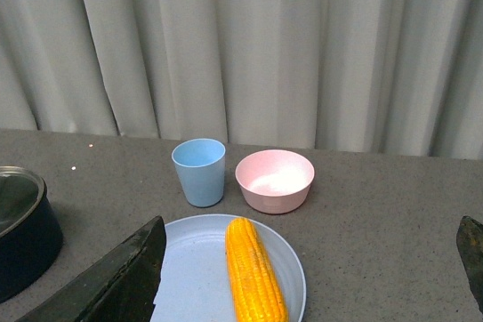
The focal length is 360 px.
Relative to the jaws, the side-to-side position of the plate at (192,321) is 10 centimetres left.
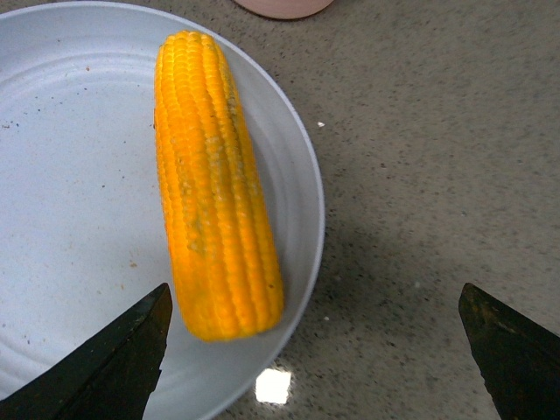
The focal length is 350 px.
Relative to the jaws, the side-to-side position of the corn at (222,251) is 3 centimetres left.
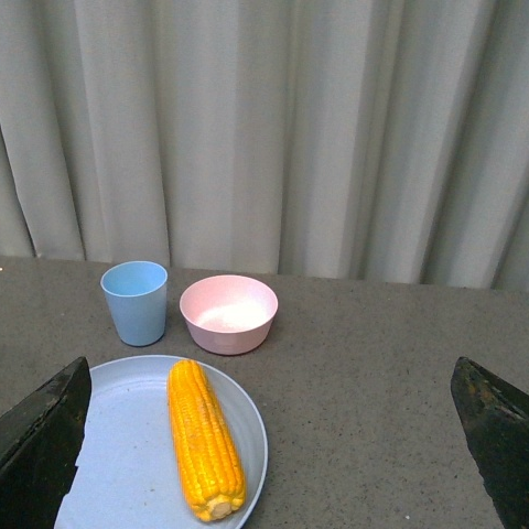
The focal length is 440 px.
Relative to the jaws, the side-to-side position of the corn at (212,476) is 2 centimetres left.
